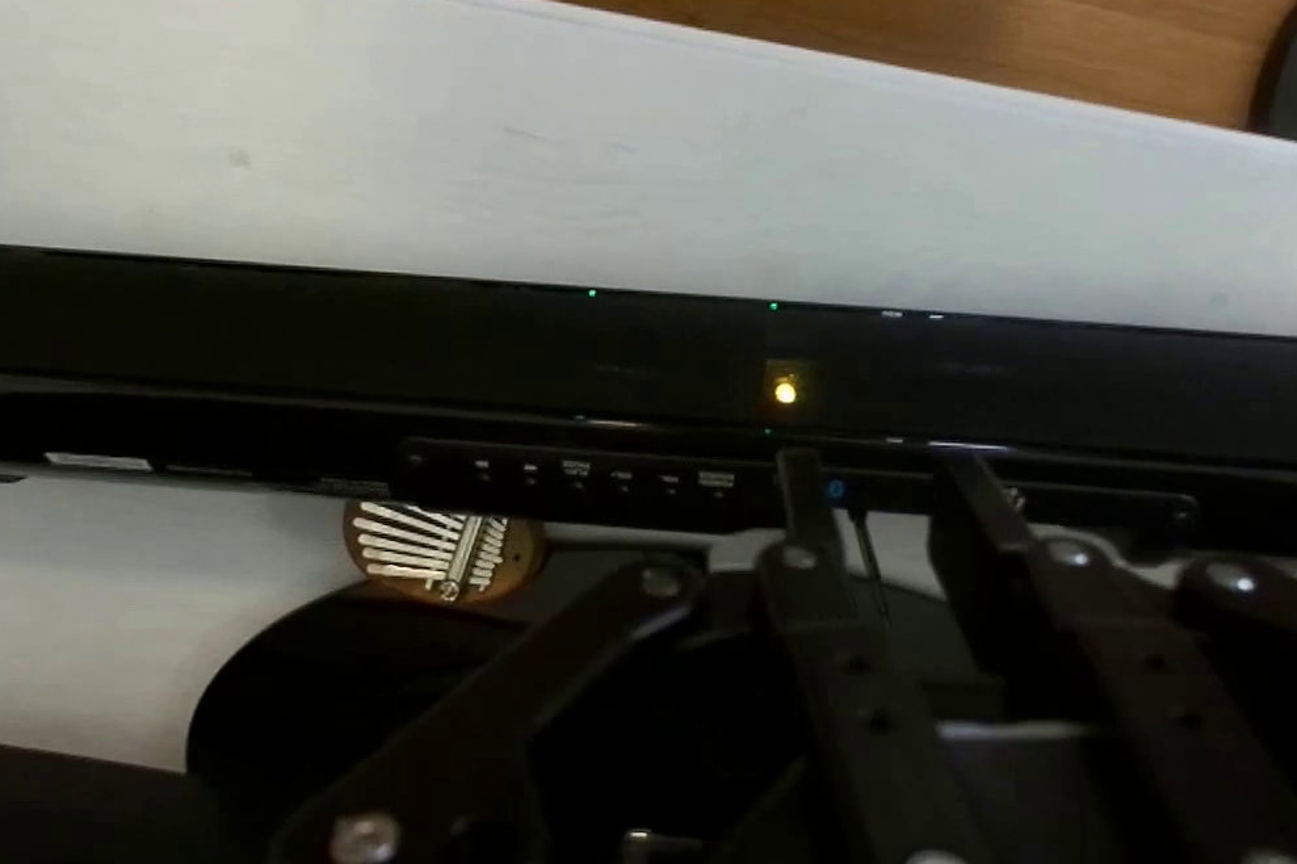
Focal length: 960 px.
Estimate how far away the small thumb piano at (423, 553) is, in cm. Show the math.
Physical size ≈ 6.8 cm
Opposite edges: (344, 542), (537, 569)
Size in the image = √((537 - 344)² + (569 - 542)²) = 195 px
Depth = focal length × physical size / size in the image = 960 × 6.8 / 195 = 33.5 cm
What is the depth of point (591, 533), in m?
0.358
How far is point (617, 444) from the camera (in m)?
0.264
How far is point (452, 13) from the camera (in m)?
0.326
